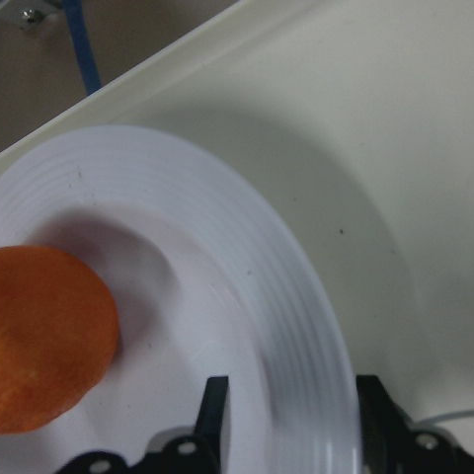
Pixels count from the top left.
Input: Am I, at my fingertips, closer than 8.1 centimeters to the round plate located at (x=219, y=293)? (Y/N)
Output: Y
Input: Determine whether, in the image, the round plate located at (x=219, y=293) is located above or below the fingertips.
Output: above
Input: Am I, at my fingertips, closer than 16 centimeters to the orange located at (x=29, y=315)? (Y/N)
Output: Y
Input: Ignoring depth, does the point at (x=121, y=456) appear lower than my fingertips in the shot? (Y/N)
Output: Y
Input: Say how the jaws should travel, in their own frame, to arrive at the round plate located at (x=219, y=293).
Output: left 2.7 centimeters; up 3.5 centimeters; forward 2.3 centimeters
